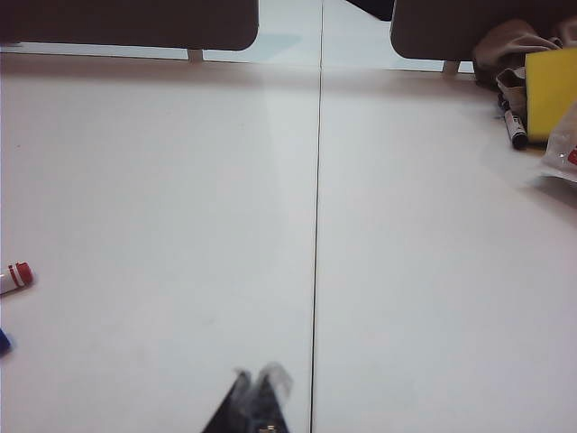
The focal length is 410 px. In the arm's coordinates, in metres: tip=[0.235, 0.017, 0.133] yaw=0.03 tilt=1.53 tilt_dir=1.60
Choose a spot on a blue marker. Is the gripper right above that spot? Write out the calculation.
Blue marker: at (4, 341)
Where the gripper would land: below the image
Offset right in the image ≈ -0.152 m
Offset up in the image ≈ 0.089 m
Image right, in the arm's axes = (cos(yaw), sin(yaw)) = (cos(0.03), sin(0.03)) = (1.000, 0.030)
Image up, in the arm's axes = (-sin(yaw), cos(yaw)) = (-0.030, 1.000)
Move = offset right × image right + offset up × image up = -0.152 × (1.000, 0.030) + 0.089 × (-0.030, 1.000) = (-0.155, 0.084) m
Goal = tip + move = (0.235, 0.017) + (-0.155, 0.084) = (0.080, 0.101) m
Distance to move = √((-0.155)² + 0.084²) = 0.176 m
Lined up (within 0.02 m)? 0.176 ≥ 0.02, so no
